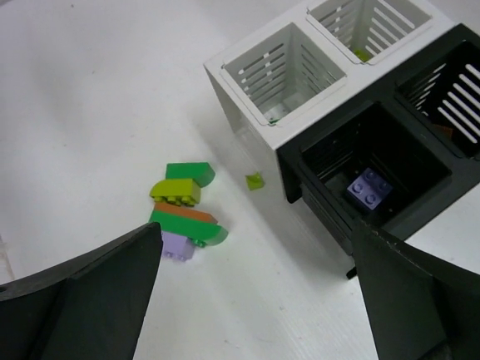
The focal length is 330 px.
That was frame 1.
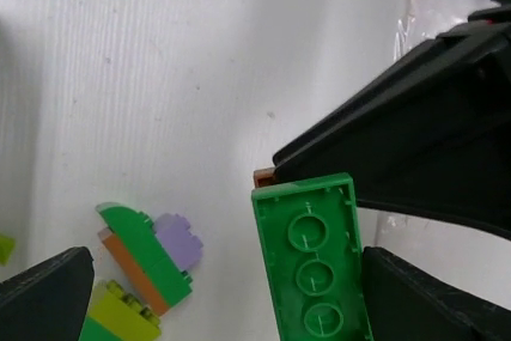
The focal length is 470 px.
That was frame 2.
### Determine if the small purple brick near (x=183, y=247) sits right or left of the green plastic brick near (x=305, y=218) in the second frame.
left

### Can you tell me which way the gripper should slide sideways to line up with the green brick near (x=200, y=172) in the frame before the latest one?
left

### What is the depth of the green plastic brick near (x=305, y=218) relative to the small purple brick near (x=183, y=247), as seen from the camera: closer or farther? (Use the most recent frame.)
closer

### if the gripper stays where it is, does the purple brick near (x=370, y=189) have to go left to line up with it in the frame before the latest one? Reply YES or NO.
YES

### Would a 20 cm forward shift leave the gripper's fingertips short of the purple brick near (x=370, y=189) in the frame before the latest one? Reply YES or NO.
NO

